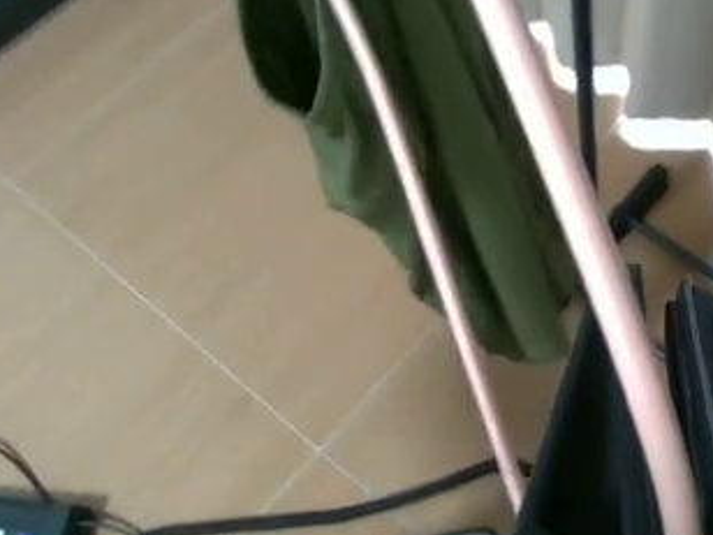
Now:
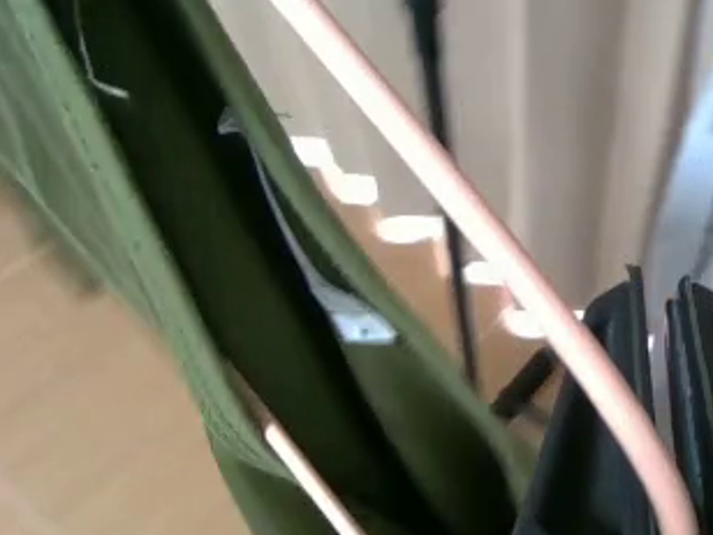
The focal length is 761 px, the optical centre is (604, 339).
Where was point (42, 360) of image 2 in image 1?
[164, 173]
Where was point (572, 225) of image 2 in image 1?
[700, 14]
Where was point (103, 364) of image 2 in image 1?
[221, 177]
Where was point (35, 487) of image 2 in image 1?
[174, 295]
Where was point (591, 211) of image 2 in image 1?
out of view
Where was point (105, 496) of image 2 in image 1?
[238, 304]
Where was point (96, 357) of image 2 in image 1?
[214, 170]
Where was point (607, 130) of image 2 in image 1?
out of view
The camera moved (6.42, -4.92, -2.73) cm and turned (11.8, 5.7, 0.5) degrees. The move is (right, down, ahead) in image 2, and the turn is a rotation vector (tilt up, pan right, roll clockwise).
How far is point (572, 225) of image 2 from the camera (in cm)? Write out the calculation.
In image 1: (700, 14)
Lens distortion: small
Without the rotation = (700, 14) rotated by (-11.8, -5.7, -0.5) degrees = (618, 188)
Disparity in x = 618 − 572 = 46 px
Pixels from centre = 618 − 604 = 14 px
Depth = (focal length × move right − pixels from centre × move ahead) ÷ disparity = (761 × 6.42 − 14 × (-2.73)) ÷ 46 = (4885.62 − (-38.22)) ÷ 46 = 4923.84 ÷ 46 = 107.0 cm
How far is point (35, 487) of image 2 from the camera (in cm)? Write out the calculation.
In image 1: (174, 295)
Lens distortion: too large to triangulate
Depth ≈ 113.7 cm
